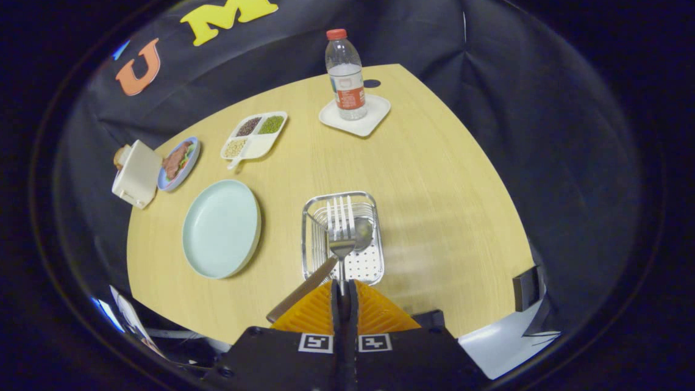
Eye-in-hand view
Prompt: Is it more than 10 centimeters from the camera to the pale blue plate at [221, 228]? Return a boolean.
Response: True

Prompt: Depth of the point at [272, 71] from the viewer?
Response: Approximately 58.2 centimeters

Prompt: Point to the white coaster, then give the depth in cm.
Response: [377, 118], 37.7 centimeters

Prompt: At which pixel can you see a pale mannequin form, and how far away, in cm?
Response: I can't find the pale mannequin form in this picture.

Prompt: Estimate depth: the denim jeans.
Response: I'd need a view that shows the denim jeans, and this one doesn't.

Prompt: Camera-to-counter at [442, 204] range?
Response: Approximately 27.4 centimeters

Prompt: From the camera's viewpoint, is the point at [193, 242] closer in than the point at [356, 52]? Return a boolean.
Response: False

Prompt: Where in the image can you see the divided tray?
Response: [255, 135]

